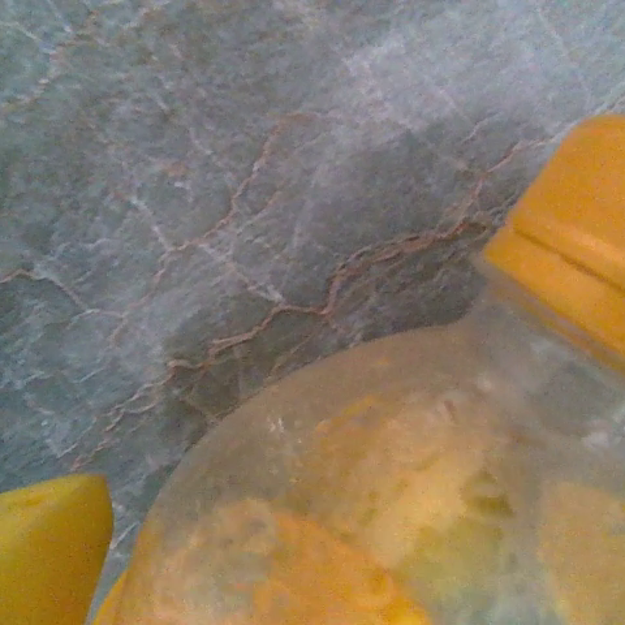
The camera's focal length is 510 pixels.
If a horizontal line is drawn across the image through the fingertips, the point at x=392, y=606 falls below it.
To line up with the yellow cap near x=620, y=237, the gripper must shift right.
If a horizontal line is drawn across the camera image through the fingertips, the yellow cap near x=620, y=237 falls above it.
